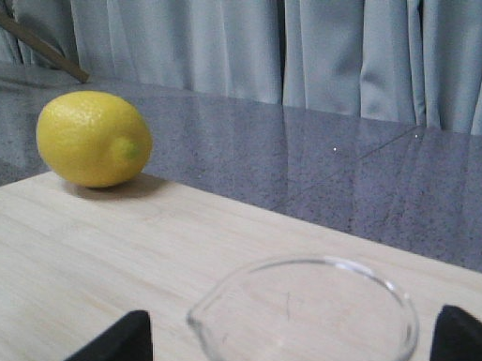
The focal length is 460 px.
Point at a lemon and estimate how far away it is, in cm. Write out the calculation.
Position in the image: (94, 138)
Opposite edges: (93, 91), (93, 187)
Span in the image = 187 − 91 = 96 px
Physical span ≈ 6.3 cm
Distance from the camera = focal length × physical span / span in the image = 460 × 6.3 / 96 = 30.2 cm
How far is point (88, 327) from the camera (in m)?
0.188
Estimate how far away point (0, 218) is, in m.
0.279
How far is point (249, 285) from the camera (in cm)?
21.4
